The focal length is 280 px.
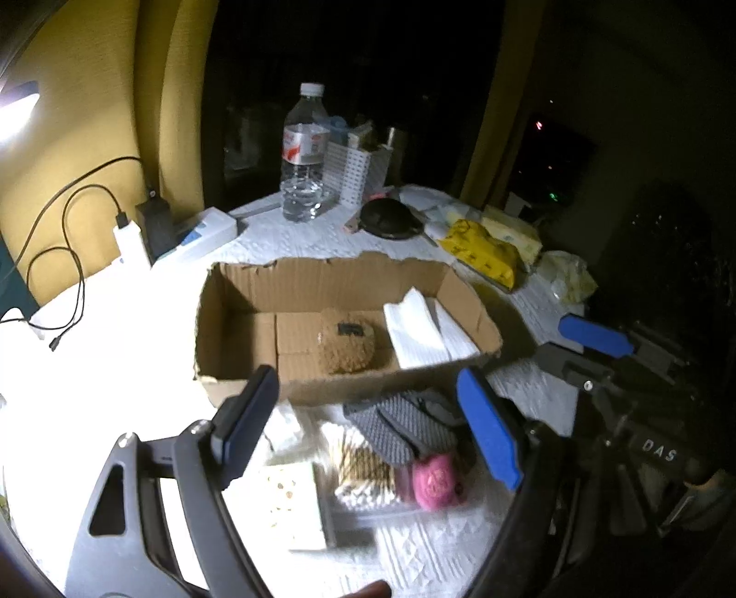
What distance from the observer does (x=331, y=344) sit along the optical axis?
247 mm

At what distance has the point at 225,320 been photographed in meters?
0.269

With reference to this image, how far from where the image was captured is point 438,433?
0.186m

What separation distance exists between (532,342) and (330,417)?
11.71 inches

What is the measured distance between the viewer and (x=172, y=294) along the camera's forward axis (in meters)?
0.280

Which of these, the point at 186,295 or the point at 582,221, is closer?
the point at 186,295

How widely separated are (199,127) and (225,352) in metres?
0.286

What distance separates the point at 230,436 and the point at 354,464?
14.0cm

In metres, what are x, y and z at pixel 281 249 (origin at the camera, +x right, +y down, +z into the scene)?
(-0.120, -0.066, 0.383)

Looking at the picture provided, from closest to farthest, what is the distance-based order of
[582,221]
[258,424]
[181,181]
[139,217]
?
[258,424], [139,217], [181,181], [582,221]

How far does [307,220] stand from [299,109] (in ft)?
0.595

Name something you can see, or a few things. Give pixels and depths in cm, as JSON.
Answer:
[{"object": "torn cardboard box", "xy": [322, 281], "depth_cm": 29.0}, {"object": "pink soft toy", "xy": [433, 481], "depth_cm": 17.5}]

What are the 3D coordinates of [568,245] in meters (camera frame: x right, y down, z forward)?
(1.508, -0.381, 1.689)

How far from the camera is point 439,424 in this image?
0.632ft

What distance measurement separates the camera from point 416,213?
50.7cm

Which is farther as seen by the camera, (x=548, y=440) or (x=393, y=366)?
(x=393, y=366)

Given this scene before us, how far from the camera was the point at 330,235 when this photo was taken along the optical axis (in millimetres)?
431

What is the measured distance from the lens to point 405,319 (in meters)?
0.310
